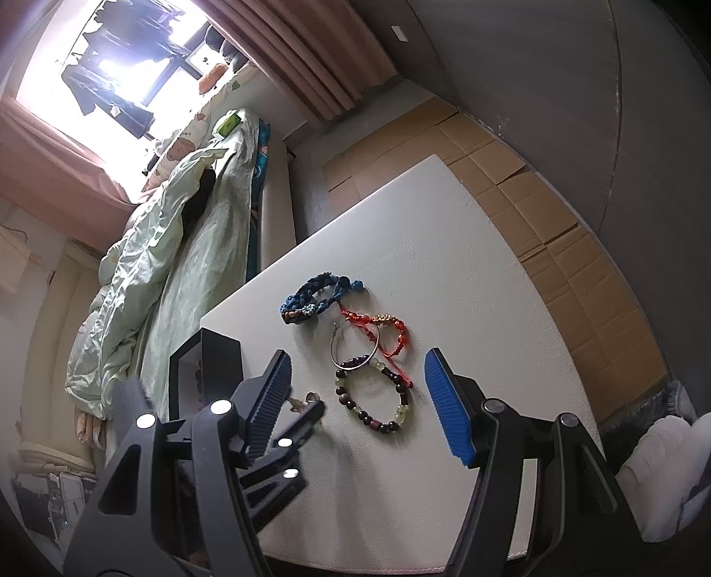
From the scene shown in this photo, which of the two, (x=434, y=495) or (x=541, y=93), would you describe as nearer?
(x=434, y=495)

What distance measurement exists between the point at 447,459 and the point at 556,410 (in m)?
0.082

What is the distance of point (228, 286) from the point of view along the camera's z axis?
0.550 meters

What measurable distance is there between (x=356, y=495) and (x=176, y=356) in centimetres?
30.4

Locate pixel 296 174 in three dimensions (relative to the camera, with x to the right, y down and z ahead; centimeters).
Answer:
(-33.8, -62.1, 142.6)

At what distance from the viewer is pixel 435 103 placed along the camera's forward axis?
3.390 ft

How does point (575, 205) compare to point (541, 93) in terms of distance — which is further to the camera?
point (575, 205)

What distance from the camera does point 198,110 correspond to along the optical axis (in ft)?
3.972

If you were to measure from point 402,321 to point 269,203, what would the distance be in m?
0.845

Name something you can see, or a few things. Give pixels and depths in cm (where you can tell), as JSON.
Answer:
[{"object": "box", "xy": [209, 377], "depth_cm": 26.1}, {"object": "beaded bracelet", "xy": [378, 404]}]

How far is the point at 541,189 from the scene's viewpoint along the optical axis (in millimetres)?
619

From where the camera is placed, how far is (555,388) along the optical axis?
13.2cm

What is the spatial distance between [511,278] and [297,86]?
1.519m

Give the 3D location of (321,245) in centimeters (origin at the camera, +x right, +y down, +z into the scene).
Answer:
(-4.1, -4.7, 32.0)

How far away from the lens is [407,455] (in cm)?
17.1

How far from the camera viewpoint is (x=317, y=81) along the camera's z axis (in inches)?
45.81

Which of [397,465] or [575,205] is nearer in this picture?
[397,465]

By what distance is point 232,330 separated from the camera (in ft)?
1.172
